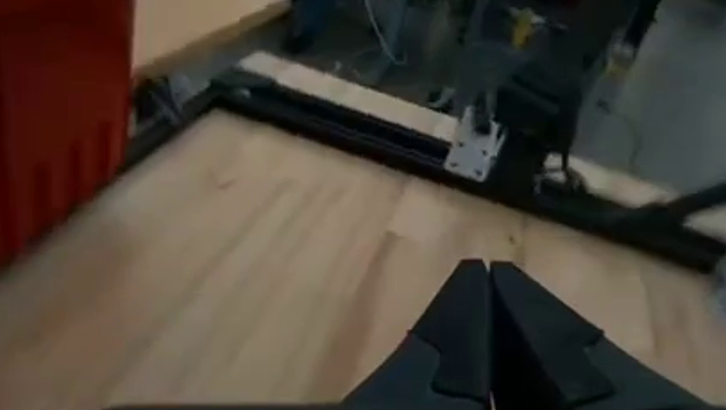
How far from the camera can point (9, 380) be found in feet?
1.292

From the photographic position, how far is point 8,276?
1.502 ft

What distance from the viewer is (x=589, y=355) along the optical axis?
0.217ft

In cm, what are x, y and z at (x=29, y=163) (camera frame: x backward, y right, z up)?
(-41.9, -22.0, 2.8)

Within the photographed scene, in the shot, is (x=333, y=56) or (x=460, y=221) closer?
(x=460, y=221)

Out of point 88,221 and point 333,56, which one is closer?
point 88,221

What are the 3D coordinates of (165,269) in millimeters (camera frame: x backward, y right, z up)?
(-496, -157, -52)

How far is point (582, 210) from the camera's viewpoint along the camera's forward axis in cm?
67.3

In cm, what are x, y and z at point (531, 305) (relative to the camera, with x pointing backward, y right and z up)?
(-8.2, 2.5, -1.5)

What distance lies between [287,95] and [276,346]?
39.7cm

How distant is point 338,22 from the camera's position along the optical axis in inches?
134.75

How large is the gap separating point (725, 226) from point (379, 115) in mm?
479

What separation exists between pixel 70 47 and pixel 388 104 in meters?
0.486

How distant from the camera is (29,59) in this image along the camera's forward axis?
1.221 ft

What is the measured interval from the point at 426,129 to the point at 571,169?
0.664 feet

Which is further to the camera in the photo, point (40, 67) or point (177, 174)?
point (177, 174)

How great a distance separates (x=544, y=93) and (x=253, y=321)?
36.5 cm

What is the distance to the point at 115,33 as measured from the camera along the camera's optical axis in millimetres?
443

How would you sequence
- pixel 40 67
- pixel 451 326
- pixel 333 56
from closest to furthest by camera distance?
pixel 451 326 → pixel 40 67 → pixel 333 56

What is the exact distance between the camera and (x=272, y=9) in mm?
980

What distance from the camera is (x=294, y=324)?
474mm

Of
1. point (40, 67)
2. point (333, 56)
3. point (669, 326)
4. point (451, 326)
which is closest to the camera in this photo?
point (451, 326)

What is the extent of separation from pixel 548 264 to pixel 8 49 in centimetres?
49.6
